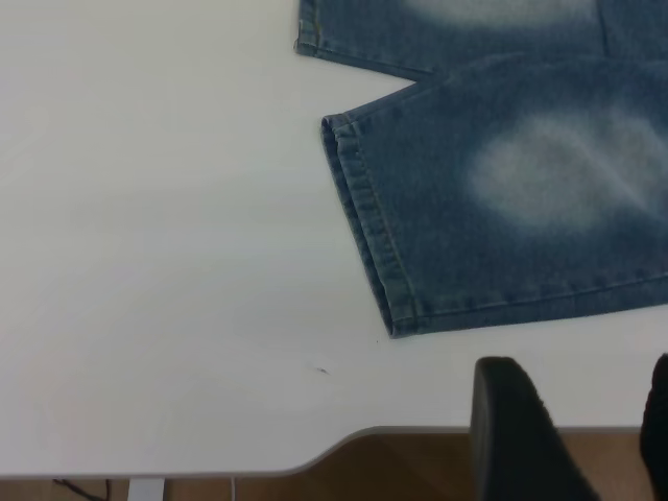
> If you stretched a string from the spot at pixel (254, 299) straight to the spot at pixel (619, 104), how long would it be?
0.326 meters
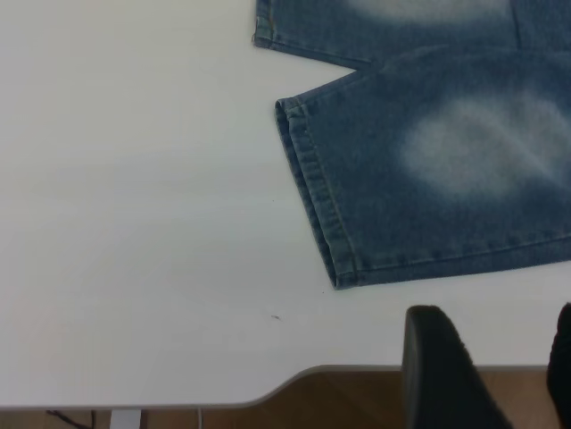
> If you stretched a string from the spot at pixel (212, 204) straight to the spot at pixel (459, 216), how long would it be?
0.209 meters
